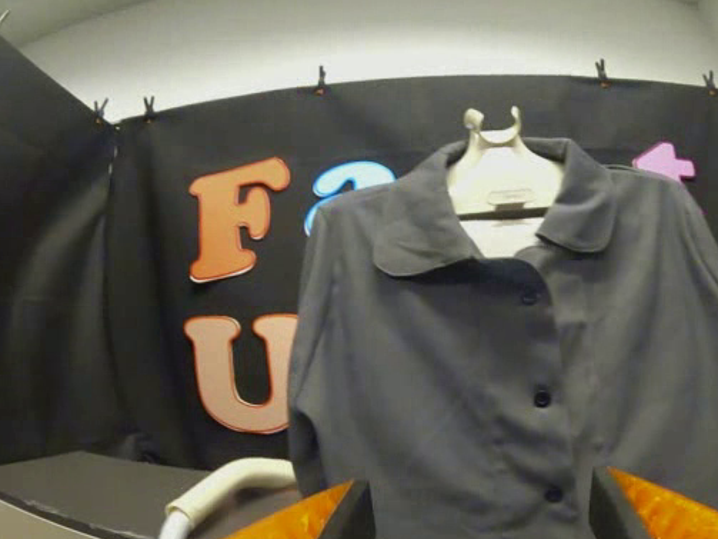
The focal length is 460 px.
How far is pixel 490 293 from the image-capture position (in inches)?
14.78

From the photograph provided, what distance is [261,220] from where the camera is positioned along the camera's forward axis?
115.6 cm

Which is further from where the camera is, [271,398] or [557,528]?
[271,398]

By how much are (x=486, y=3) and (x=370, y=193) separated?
68.26 inches

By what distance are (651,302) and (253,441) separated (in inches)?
40.25

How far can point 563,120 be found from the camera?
1077 mm

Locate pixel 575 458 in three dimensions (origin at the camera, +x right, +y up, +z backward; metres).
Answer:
(0.171, -0.182, -0.320)

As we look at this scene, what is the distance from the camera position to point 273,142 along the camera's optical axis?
1.20 meters

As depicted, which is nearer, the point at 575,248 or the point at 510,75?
the point at 575,248

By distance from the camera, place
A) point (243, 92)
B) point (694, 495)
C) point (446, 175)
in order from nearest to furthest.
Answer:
1. point (694, 495)
2. point (446, 175)
3. point (243, 92)

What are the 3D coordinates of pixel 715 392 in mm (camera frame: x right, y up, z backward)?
(302, -126, -296)

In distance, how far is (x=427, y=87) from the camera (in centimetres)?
117.4

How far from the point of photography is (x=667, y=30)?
5.027ft

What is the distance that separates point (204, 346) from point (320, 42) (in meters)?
1.30

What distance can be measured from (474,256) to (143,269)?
1044mm

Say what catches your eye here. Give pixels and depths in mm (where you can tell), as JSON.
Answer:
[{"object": "pale hanger", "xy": [497, 172]}, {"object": "grey shirt", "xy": [528, 401], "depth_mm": 339}, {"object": "white hose", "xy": [214, 501], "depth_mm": 461}]

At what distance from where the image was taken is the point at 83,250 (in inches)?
42.72

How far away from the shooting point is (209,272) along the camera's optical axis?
115.0cm
